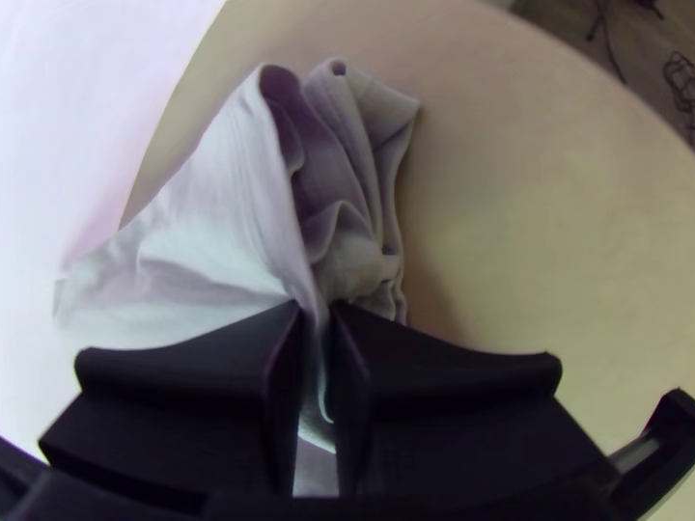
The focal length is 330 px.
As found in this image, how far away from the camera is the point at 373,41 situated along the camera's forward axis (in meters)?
0.11

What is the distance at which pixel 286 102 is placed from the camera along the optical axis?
3.97 inches

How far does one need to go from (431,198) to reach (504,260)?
3.2 centimetres

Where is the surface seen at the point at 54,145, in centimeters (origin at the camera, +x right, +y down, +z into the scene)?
(-18.8, -6.8, 14.1)

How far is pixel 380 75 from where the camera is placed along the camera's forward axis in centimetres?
10.8

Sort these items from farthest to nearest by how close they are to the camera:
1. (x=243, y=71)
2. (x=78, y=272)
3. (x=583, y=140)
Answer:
1. (x=78, y=272)
2. (x=243, y=71)
3. (x=583, y=140)

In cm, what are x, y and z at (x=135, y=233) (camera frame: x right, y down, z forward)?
(-12.4, -1.3, 16.7)

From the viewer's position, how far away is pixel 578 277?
8.9 centimetres

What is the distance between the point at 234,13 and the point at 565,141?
16.9 centimetres

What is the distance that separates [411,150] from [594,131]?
6.5 cm

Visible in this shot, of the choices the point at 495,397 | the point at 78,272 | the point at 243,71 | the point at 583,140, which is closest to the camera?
the point at 495,397

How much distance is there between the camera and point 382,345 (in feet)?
0.21

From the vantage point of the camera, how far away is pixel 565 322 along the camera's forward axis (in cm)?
9.2

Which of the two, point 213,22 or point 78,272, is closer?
point 213,22

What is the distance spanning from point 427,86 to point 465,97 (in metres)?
0.01

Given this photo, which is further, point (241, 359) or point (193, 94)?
point (193, 94)

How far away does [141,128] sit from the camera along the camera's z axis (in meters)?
0.17

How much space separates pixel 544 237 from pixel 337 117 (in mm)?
78

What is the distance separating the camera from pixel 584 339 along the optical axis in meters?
0.09

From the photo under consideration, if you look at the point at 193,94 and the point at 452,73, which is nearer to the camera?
the point at 452,73

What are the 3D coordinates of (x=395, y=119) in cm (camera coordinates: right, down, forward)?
(1.6, -4.6, 10.2)

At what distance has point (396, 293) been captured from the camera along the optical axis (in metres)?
0.11

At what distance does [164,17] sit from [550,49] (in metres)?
0.21
